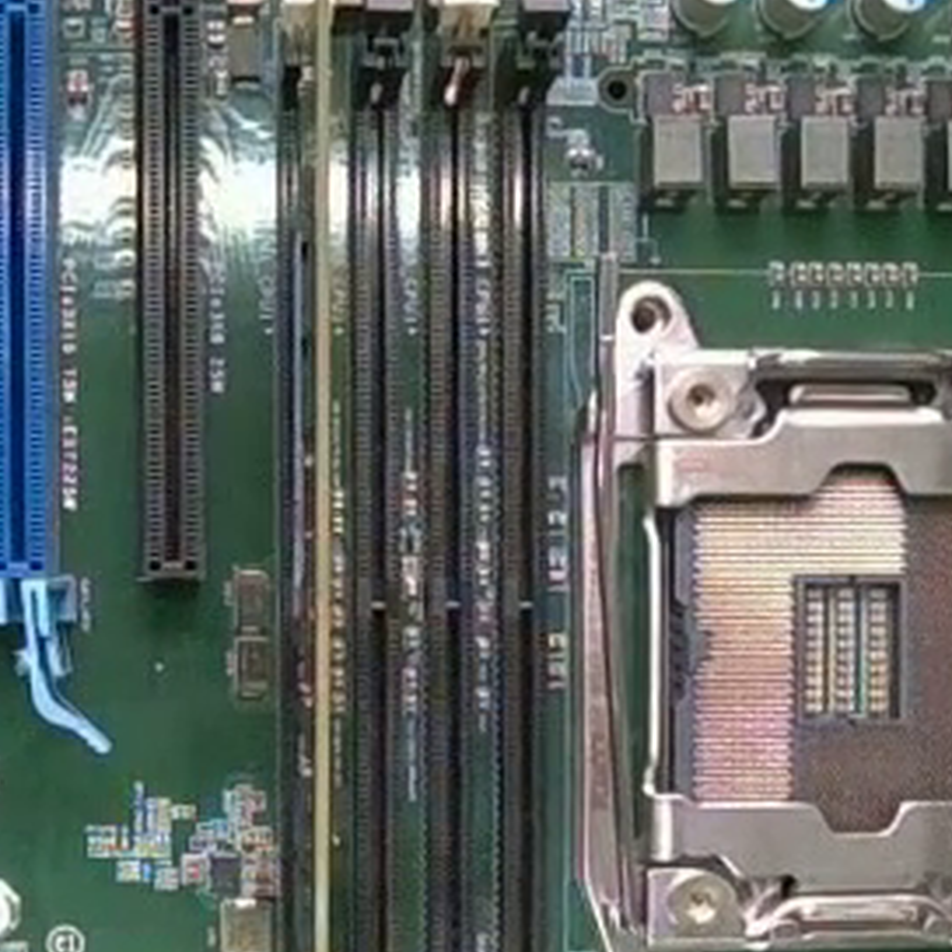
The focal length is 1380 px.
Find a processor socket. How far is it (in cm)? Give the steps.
Pixel: (838, 547)
Opposite edges: (832, 356), (849, 948)
Size in pixels = √((849 - 832)² + (948 - 356)²) = 592 px
Actual size ≈ 8.3 cm
Depth = focal length · actual size / size in pixels = 1380 · 8.3 / 592 = 19.3 cm
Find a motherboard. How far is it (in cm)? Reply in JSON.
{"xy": [169, 404], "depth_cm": 18.9}
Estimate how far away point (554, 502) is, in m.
0.192
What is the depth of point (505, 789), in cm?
19.1
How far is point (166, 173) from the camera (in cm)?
18.8
